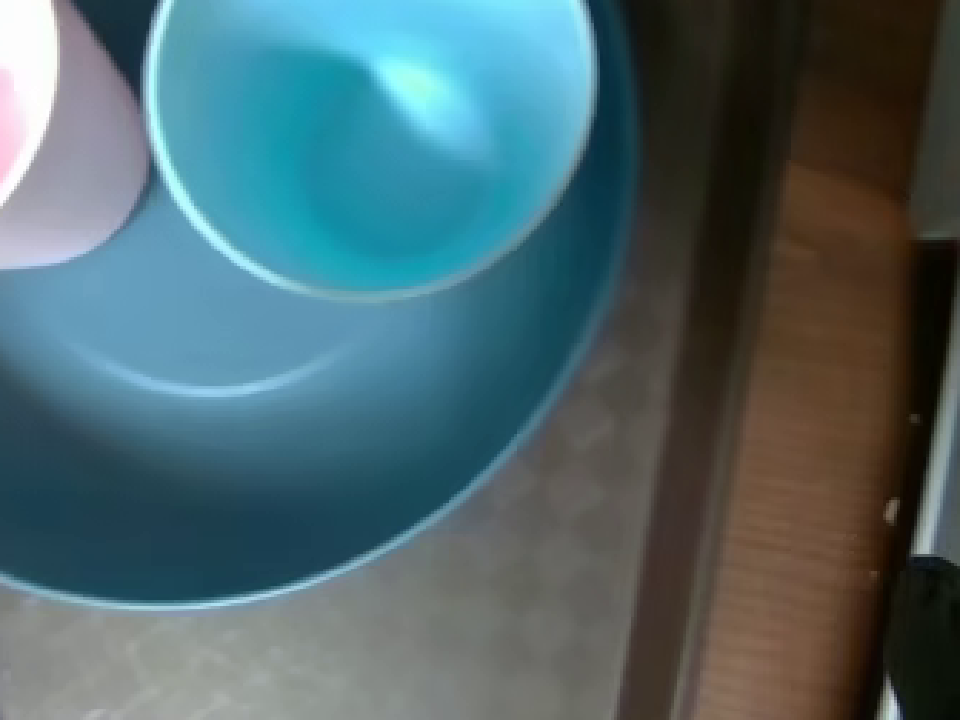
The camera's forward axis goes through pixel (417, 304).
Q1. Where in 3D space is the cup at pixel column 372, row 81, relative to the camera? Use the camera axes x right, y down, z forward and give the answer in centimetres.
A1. [-1.1, -5.7, 23.7]

